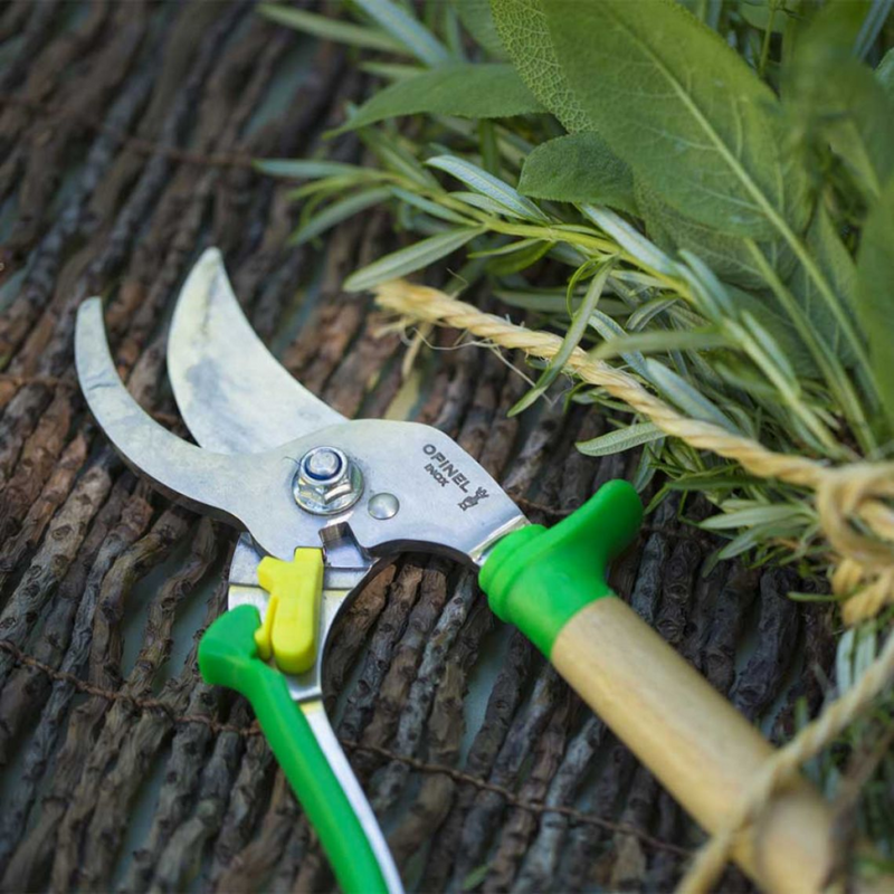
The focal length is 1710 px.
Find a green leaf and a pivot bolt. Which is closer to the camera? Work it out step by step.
Green leaf: at (450, 94), depth ≈ 43.8 cm
Pivot bolt: at (326, 482), depth ≈ 38.9 cm
Compare the depths: 38.9 < 43.8
Answer: pivot bolt
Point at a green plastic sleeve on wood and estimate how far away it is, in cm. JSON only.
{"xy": [560, 563], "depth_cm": 36.7}
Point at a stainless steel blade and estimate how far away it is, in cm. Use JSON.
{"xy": [232, 371], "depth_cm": 43.1}
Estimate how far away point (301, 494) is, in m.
0.393
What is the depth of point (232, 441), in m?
0.414
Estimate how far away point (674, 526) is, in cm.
41.1
